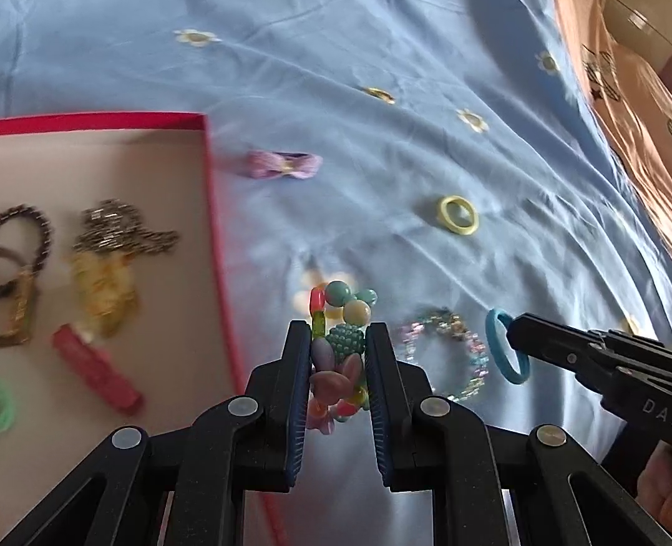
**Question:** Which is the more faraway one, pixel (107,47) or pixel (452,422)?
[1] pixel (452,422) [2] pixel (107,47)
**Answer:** 2

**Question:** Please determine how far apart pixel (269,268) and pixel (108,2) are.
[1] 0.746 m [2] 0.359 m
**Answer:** 2

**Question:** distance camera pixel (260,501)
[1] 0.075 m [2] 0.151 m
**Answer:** 2

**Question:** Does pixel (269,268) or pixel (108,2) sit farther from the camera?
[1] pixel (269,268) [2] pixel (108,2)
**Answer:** 2

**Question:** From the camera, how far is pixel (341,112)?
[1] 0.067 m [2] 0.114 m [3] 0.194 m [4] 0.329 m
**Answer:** 4

